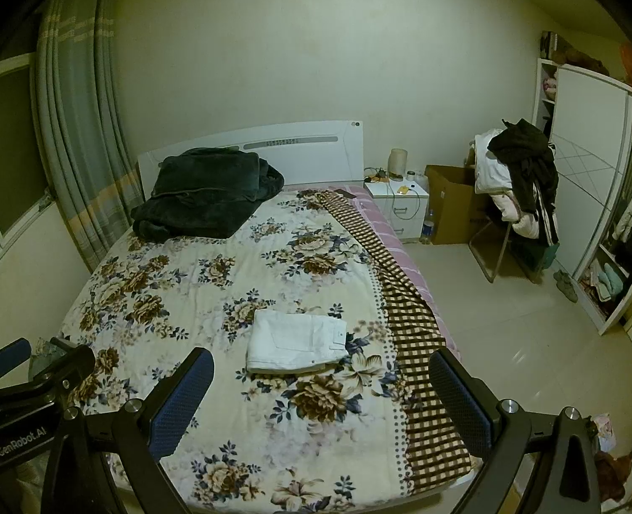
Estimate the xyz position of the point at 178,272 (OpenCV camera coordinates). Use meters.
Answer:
(-0.689, 0.070, 1.169)

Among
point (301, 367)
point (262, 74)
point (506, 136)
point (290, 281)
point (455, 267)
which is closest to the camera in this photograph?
point (301, 367)

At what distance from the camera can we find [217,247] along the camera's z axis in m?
1.33

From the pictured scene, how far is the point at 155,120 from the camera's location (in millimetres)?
1636

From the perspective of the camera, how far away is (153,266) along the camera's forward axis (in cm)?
121.2

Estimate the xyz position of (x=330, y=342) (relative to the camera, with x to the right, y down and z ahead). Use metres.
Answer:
(0.047, 0.272, 0.800)

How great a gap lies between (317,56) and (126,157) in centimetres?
175.0

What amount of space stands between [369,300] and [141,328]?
0.97 metres

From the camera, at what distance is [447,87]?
166.8 centimetres

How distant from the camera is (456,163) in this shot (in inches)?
83.75

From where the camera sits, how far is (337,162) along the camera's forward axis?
2.00m

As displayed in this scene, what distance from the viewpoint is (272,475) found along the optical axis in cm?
52.1

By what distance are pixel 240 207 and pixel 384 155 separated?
4.261 feet

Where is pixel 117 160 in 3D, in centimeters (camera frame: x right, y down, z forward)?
(-162.4, -82.7, 156.1)

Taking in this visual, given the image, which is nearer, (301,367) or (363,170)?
(301,367)

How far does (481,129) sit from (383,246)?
182.8 cm

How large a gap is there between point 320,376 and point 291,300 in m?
0.35

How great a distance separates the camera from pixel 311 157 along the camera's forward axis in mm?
1957

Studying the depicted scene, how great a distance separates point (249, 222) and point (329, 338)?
3.217 ft

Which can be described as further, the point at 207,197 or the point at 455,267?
the point at 455,267

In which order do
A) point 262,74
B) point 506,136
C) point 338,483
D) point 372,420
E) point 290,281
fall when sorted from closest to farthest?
point 338,483 → point 372,420 → point 290,281 → point 506,136 → point 262,74

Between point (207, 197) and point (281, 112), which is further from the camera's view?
point (281, 112)

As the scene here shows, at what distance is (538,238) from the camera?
144.1 cm
